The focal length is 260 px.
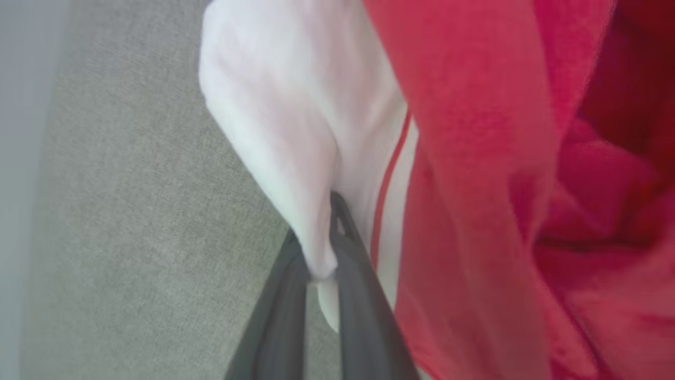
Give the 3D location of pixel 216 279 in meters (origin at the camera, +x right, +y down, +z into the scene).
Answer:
(-0.066, 0.055, 0.144)

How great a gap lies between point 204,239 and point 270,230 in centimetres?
4.1

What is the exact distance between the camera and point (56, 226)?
6.97 inches

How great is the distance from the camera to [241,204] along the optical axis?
0.444ft

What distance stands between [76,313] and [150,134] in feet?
0.50

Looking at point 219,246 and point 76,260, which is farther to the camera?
point 76,260

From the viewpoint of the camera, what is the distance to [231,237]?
0.14 metres

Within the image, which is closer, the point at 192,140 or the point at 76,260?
the point at 192,140

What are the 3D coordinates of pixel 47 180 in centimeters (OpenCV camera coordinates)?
(-20.7, 0.0, 17.6)

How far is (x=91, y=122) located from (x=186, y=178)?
8.3cm

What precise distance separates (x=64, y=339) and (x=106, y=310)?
0.07 metres

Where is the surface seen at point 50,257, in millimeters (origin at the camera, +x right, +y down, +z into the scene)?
(-212, 57, 182)

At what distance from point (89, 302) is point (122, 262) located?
52 mm

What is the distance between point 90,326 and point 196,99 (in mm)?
183

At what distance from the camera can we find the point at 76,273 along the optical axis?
0.17m

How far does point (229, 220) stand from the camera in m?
0.14

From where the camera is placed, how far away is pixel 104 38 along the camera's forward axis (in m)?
0.15

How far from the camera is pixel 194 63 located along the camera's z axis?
133 mm

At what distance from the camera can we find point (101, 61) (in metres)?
0.15

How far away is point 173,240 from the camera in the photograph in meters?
0.15
